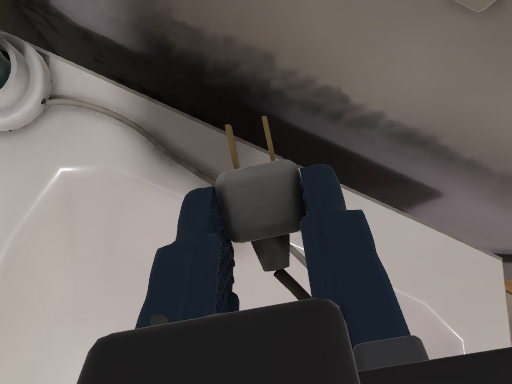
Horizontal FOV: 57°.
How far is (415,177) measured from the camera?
1.352 feet

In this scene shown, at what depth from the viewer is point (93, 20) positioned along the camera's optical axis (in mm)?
368

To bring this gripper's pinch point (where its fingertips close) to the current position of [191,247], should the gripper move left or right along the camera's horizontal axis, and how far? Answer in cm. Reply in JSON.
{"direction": "left", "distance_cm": 2.0}

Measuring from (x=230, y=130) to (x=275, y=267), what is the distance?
1.88 inches

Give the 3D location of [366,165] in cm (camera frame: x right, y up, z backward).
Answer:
(10.4, 2.5, -44.0)

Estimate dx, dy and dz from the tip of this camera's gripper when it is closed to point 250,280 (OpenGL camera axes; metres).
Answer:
(-0.007, -0.058, -0.184)

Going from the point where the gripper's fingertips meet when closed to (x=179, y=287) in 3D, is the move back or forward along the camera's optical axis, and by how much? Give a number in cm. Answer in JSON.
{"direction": "back", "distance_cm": 4.7}

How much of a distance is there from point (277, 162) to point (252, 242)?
0.028m

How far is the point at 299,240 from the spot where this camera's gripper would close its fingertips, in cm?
15.8

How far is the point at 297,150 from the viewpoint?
49.3cm

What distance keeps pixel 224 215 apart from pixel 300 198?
0.025 m

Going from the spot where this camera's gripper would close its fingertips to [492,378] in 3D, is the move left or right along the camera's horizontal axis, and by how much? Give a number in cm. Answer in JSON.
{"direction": "right", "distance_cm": 3.0}

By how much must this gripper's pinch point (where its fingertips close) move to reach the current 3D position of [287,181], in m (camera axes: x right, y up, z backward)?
(0.007, 0.010, 0.011)

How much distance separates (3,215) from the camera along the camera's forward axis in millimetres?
291

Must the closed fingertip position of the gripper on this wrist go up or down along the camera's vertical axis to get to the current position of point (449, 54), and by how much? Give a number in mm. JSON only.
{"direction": "up", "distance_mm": 69}

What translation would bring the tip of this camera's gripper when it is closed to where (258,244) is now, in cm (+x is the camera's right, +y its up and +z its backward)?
(-0.2, -1.1, 0.5)

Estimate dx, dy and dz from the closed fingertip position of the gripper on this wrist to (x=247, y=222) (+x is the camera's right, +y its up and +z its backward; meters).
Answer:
(-0.006, -0.003, 0.011)

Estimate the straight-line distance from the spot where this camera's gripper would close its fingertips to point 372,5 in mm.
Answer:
108

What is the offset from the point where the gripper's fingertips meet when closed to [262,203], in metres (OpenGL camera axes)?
(-0.001, 0.003, 0.011)

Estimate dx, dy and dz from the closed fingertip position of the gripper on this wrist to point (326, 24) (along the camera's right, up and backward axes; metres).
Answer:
(0.032, 0.089, -0.074)
